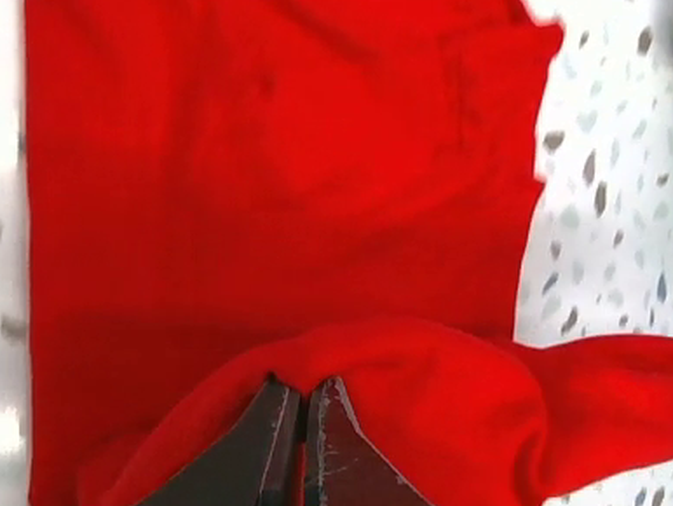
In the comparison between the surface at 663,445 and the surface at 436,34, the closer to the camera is the surface at 663,445.
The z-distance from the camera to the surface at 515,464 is 201 mm.
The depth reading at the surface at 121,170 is 252 mm.
